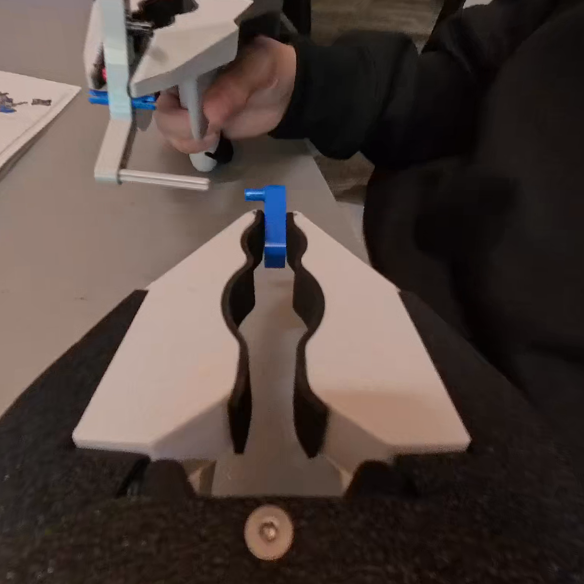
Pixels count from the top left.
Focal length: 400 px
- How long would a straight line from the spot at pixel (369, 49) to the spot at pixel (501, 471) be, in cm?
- 31.8 cm.
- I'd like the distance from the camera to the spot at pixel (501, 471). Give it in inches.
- 2.6 in.
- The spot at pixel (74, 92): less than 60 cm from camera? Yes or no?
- Yes.
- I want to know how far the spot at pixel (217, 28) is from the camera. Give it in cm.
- 15.7 cm.
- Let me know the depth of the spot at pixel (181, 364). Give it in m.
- 0.078 m.
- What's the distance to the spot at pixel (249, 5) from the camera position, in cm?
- 18.2 cm.
